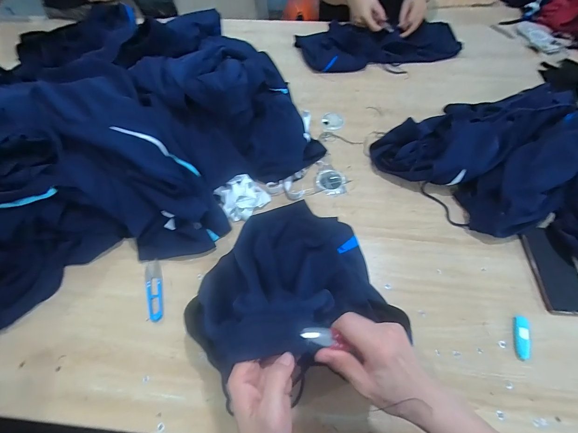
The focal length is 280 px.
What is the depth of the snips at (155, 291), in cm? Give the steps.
Edges: (152, 261), (156, 322)
True span ≈ 11.9 cm
Span in the image = √((156 - 152)² + (322 - 261)²) = 61 px
Distance = focal length · true span / span in the image = 280 · 11.9 / 61 = 54.6 cm
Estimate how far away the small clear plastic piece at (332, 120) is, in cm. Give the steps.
Edges: (321, 121), (344, 121)
True span ≈ 6.1 cm
Span in the image = 344 - 321 = 23 px
Distance = focal length · true span / span in the image = 280 · 6.1 / 23 = 74.3 cm
